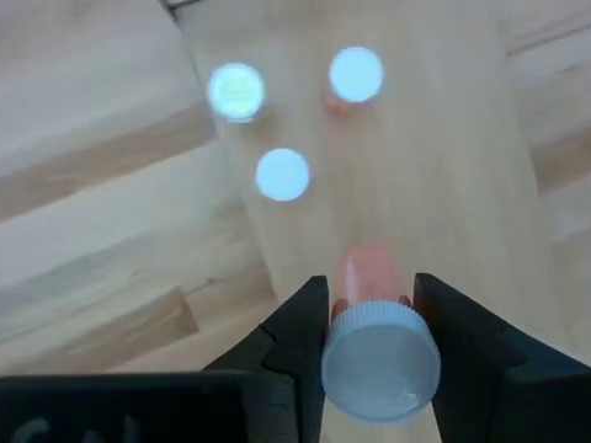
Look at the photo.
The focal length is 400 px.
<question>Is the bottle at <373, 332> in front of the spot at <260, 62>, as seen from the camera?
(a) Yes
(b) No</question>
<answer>a</answer>
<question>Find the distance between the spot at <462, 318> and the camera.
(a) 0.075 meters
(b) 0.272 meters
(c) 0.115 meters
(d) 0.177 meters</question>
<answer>a</answer>
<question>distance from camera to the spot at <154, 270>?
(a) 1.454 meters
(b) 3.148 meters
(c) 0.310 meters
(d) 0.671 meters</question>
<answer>c</answer>
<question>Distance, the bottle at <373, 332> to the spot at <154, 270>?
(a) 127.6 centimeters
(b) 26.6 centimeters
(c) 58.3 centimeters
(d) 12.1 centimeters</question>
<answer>b</answer>
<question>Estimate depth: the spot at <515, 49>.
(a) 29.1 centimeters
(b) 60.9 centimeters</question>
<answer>a</answer>
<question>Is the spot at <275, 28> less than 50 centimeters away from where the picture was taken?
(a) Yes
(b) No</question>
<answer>a</answer>
